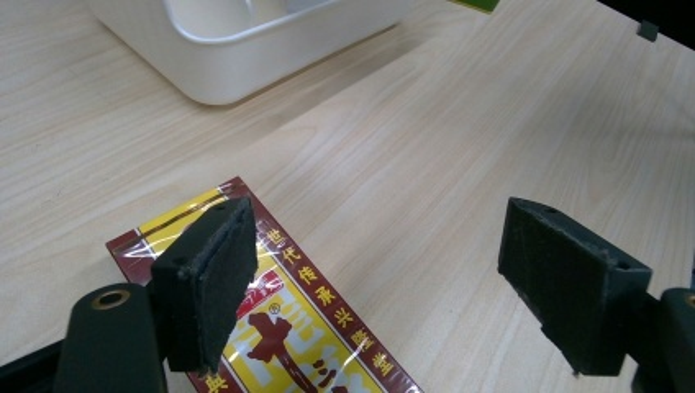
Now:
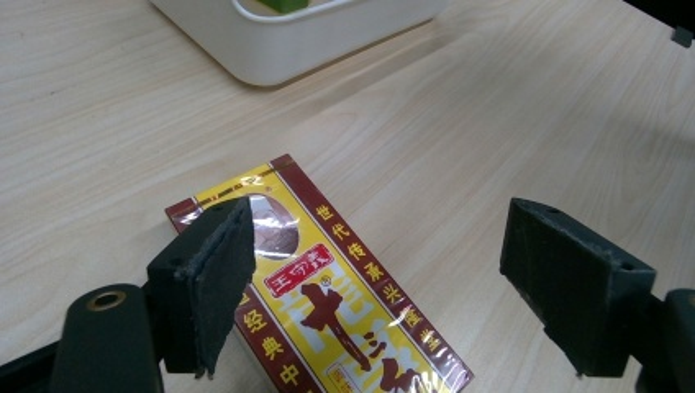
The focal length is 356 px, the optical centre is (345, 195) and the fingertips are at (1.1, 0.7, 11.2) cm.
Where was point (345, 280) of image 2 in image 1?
[295, 306]
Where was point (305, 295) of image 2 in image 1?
[253, 325]
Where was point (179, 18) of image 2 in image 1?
[129, 38]
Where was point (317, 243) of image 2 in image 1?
[266, 269]
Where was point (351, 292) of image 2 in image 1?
[301, 319]
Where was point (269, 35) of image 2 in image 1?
[218, 56]
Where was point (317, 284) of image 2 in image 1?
[265, 312]
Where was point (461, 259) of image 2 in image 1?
[423, 273]
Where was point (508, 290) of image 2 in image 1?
[472, 302]
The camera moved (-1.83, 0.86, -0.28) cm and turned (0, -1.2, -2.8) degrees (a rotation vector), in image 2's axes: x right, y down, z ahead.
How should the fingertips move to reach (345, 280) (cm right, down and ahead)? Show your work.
Match in image 1: (295, 306)
Lens distortion: small
With the camera's turn undone = (295, 306) rotated by (0, 1.2, 2.8) degrees = (297, 303)
Disparity in x = 297 - 345 = -48 px
Pixels from centre = 297 - 345 = -48 px
Depth = (focal length * move right - pixels from centre * move ahead) / disparity = (356 * (-1.83) - (-48) * (-0.28)) / (-48) = (-651.48 - 13.44) / (-48) = -664.92 / (-48) = 13.9 cm
Right of the camera = (x - centre x) * depth / focal length = (345 - 345) * 13.9 / 356 = 0.0 cm
Down from the camera = (y - centre y) * depth / focal length = (280 - 195) * 13.9 / 356 = 3.3 cm
From the fingertips = (right, down, depth) - fingertips = (0.0, 3.3, 13.9) - (1.1, 0.7, 11.2) = (-1.1, 2.6, 2.7) cm
Between the fingers? no
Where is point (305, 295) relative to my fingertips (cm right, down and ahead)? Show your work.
Match in image 1: (253, 325)
Lens distortion: small
With the camera's turn undone = (253, 325) rotated by (0, 1.2, 2.8) degrees = (255, 320)
Disparity in x = 255 - 305 = -50 px
Pixels from centre = 255 - 345 = -90 px
Depth = (focal length * move right - pixels from centre * move ahead) / disparity = (356 * (-1.83) - (-90) * (-0.28)) / (-50) = (-651.48 - 25.2) / (-50) = -676.68 / (-50) = 13.5 cm
Right of the camera = (x - centre x) * depth / focal length = (305 - 345) * 13.5 / 356 = -1.5 cm
Down from the camera = (y - centre y) * depth / focal length = (295 - 195) * 13.5 / 356 = 3.8 cm
From the fingertips = (right, down, depth) - fingertips = (-1.5, 3.8, 13.5) - (1.1, 0.7, 11.2) = (-2.6, 3.1, 2.3) cm
Between the fingers? no
